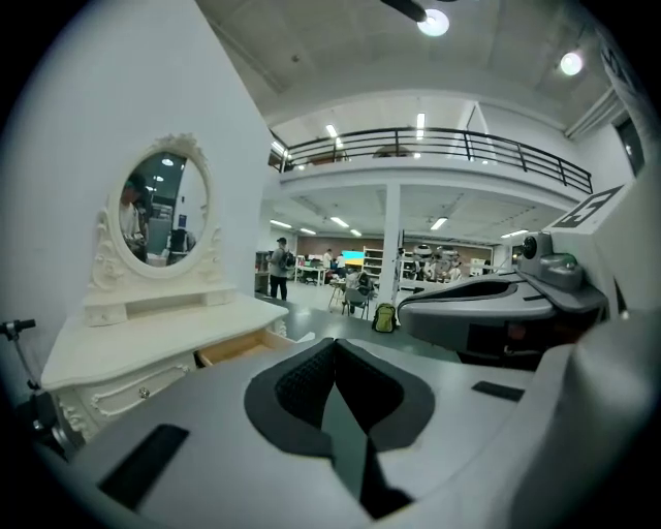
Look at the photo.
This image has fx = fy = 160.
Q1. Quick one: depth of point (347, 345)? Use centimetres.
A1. 9

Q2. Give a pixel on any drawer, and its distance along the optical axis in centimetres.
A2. (243, 346), 61 centimeters

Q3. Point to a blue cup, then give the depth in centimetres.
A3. Not visible.

